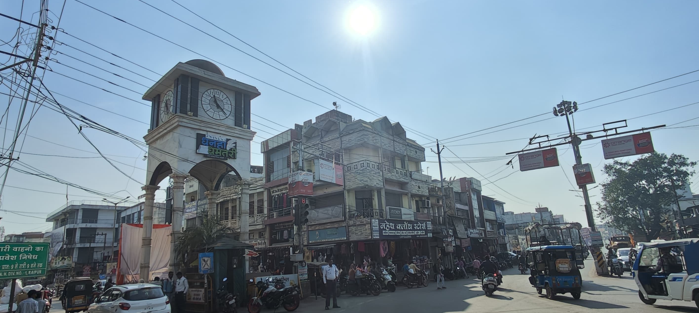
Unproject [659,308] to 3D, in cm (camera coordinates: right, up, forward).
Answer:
(891, -437, 1021)

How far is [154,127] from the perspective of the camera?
20.6m

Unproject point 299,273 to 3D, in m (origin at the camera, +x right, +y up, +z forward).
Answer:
(-2.37, -5.59, 17.26)

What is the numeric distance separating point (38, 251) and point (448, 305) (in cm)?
1229

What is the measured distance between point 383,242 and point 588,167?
14.7 meters

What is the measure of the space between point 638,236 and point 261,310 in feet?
173

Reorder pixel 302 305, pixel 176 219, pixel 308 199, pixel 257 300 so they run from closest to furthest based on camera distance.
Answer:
pixel 257 300, pixel 302 305, pixel 176 219, pixel 308 199

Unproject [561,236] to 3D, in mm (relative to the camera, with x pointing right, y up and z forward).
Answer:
(22998, -8745, 38816)

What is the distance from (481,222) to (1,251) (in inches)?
1880

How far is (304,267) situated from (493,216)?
142 feet

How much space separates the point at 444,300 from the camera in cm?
1401

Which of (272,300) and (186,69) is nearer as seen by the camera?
(272,300)

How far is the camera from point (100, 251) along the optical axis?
55420 mm

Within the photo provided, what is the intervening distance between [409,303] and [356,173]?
16251 mm

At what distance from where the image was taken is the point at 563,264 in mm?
12997

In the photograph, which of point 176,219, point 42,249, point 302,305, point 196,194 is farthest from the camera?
point 196,194

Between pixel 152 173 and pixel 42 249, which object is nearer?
pixel 42 249

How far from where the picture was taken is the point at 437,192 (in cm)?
3857

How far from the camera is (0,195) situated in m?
20.3

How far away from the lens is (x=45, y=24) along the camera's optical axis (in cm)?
993

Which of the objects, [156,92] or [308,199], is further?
[308,199]

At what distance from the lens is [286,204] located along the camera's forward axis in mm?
31919

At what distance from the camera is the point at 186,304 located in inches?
562
